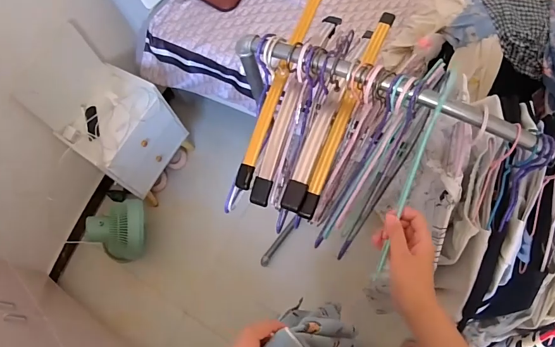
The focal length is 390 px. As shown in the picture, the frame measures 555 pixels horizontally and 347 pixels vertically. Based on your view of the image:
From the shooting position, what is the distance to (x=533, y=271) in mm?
487

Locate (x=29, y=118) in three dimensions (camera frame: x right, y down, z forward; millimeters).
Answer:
(-781, -200, 1038)

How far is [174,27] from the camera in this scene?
1166 millimetres

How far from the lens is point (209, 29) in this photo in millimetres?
1139

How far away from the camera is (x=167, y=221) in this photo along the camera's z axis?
1474mm

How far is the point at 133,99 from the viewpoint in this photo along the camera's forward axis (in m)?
1.209

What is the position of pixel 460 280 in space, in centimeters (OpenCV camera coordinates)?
(28.3, 16.2, 54.2)

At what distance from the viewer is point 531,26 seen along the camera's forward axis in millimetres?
788

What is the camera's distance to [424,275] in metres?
0.404

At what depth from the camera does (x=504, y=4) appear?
0.813 m

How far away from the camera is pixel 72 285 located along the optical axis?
4.516 feet

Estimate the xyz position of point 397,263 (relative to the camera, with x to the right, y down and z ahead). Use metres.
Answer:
(0.136, 0.101, 0.417)
